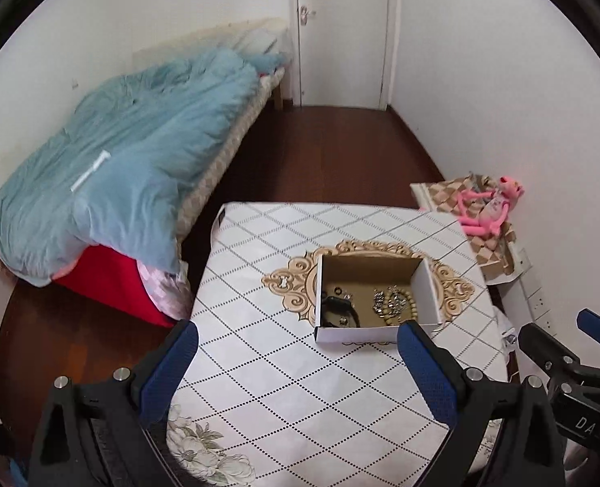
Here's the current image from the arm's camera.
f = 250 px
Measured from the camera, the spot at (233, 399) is 0.301 meters away.
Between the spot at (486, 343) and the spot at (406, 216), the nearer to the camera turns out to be the spot at (486, 343).
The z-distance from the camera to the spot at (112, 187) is 0.388 meters.
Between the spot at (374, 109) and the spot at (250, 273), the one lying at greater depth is the spot at (374, 109).
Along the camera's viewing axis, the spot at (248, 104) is 1.019 meters out.
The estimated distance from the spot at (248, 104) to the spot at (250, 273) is 0.925 meters.
